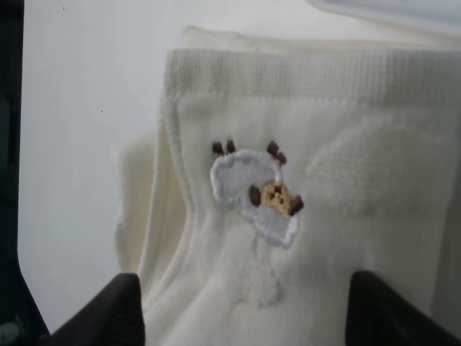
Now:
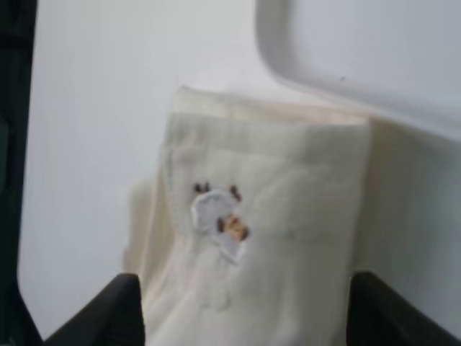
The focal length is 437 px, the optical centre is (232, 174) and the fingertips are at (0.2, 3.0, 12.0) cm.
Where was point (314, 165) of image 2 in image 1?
[403, 110]
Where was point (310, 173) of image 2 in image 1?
[398, 121]
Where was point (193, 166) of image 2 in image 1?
[208, 119]
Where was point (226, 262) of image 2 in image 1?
[267, 244]
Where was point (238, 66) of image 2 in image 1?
out of view
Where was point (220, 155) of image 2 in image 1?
[247, 103]
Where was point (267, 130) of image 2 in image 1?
[322, 62]
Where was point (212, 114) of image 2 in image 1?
[232, 50]
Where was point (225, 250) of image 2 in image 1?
[263, 228]
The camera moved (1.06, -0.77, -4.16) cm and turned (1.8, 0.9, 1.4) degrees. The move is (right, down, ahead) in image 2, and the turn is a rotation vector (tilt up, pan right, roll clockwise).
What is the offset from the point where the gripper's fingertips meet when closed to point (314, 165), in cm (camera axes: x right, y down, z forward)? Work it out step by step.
Same point in image 1: (403, 110)
Lens distortion: small
Without the rotation = (403, 110) rotated by (-1.8, -0.9, -1.4) degrees = (393, 120)
Parallax in x = 393 - 314 = 79 px
Pixels from centre = 393 - 232 = 161 px
Depth = (focal length * move right - pixels from centre * move ahead) / parallax = (437 * 1.06 - 161 * (-4.16)) / 79 = (463.22 - (-669.76)) / 79 = 1132.98 / 79 = 14.3 cm
Right of the camera = (x - centre x) * depth / focal length = (314 - 232) * 14.3 / 437 = 2.7 cm
Down from the camera = (y - centre y) * depth / focal length = (165 - 174) * 14.3 / 437 = -0.3 cm
From the fingertips = (right, down, depth) - fingertips = (2.7, -0.3, 14.3) - (0.2, 3.0, 12.0) = (2.5, -3.3, 2.3) cm
Between the fingers? no
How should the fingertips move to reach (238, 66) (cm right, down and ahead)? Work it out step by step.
Same point in image 1: out of view, so can't triangulate
Depth ≈ 21.8 cm
Right of the camera = (x - centre x) * depth / focal length = (238 - 232) * 21.8 / 437 = 0.3 cm
Down from the camera = (y - centre y) * depth / focal length = (66 - 174) * 21.8 / 437 = -5.4 cm
From the fingertips = (right, down, depth) - fingertips = (0.3, -5.4, 21.8) - (0.2, 3.0, 12.0) = (0.1, -8.4, 9.8) cm
Between the fingers? no
